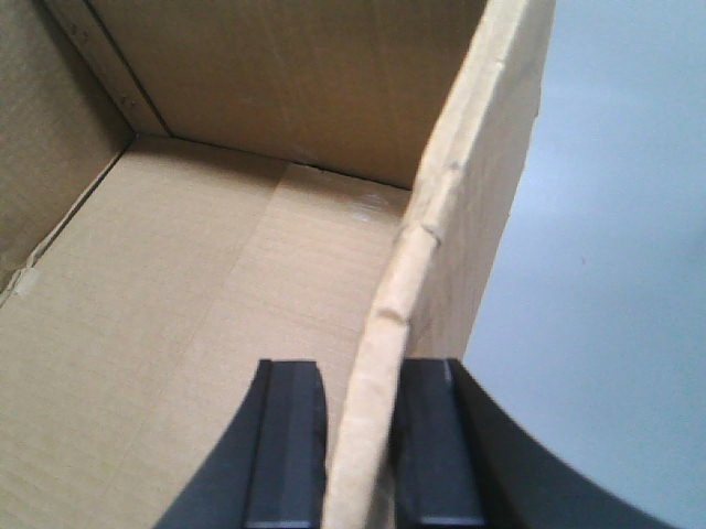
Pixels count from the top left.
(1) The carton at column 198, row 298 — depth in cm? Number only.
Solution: 33.0
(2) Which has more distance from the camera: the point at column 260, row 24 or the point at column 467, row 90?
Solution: point at column 260, row 24
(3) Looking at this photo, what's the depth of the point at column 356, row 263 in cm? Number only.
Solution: 32.7
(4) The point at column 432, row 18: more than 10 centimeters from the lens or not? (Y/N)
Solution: Y
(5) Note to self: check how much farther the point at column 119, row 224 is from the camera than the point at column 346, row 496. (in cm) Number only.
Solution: 28.7
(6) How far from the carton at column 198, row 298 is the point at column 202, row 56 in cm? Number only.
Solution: 14.1
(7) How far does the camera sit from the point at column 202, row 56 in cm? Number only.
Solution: 31.6
